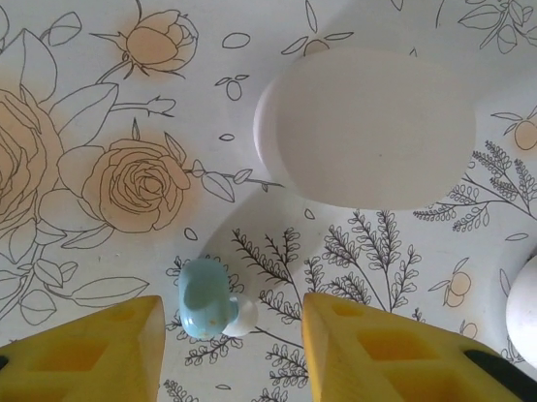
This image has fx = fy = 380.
How far must I translate sideways so my jaws align with the pale blue earbud in mm?
6mm left.

